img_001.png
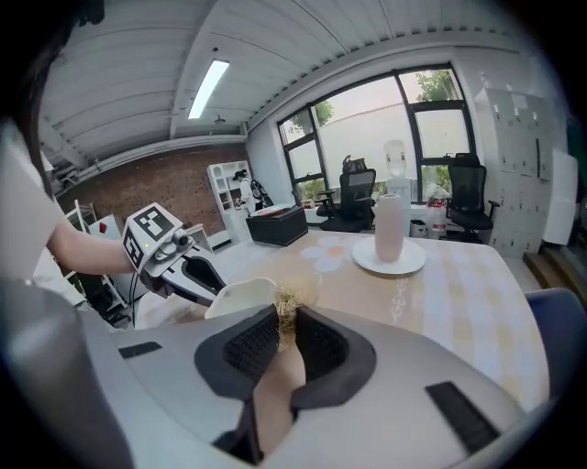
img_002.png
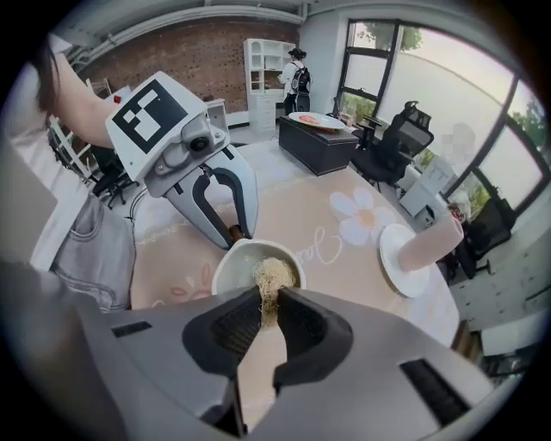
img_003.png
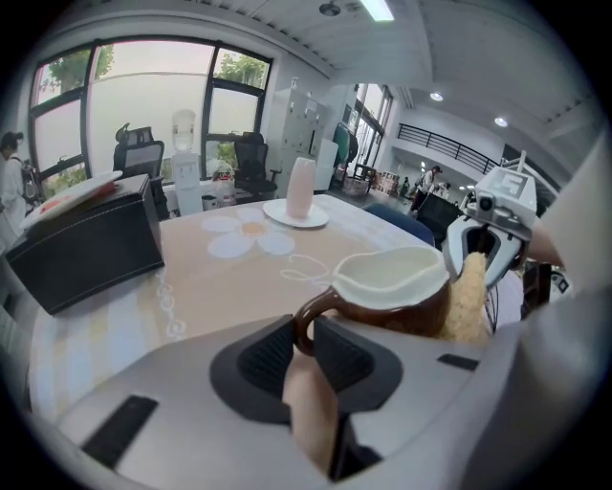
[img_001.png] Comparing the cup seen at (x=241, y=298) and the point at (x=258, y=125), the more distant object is the point at (x=258, y=125).
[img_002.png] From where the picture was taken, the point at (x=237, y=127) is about 2.55m away.
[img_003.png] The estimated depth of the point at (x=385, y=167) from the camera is 4.14m.
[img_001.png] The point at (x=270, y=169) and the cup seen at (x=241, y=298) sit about 3.39m from each other.
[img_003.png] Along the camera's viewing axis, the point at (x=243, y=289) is 0.15m out.
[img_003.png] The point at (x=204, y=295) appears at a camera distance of 0.13m.
